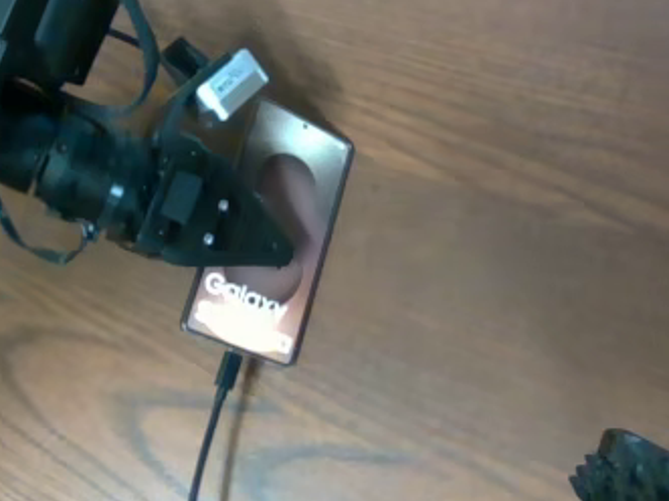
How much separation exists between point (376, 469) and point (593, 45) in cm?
32.2

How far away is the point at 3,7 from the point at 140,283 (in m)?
0.213

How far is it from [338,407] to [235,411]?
0.065 m

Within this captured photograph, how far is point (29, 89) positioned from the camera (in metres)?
0.314

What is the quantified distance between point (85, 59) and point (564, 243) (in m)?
0.303

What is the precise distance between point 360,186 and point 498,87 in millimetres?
118

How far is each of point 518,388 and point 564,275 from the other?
0.251 feet

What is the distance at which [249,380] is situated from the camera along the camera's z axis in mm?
415

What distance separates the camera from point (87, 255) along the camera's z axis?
0.461 meters

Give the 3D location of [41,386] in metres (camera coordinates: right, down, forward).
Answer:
(-0.202, 0.094, 0.428)

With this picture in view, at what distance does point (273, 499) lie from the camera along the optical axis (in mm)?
387

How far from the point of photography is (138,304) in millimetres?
443

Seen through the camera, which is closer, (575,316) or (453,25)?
(575,316)

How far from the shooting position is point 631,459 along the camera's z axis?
0.291 feet

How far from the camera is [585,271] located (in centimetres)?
42.0

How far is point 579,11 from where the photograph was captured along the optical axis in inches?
19.29

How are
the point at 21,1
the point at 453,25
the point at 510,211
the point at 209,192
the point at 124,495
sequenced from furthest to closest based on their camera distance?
1. the point at 453,25
2. the point at 510,211
3. the point at 124,495
4. the point at 209,192
5. the point at 21,1

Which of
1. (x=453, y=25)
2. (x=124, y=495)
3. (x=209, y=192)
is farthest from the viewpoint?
(x=453, y=25)

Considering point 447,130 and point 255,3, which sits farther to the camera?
point 255,3

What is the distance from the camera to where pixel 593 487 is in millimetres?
97

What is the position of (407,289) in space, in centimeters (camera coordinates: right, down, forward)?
(4.5, 2.6, 42.7)

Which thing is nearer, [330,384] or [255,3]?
[330,384]

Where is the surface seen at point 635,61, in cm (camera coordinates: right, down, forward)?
(20.0, -12.6, 47.0)
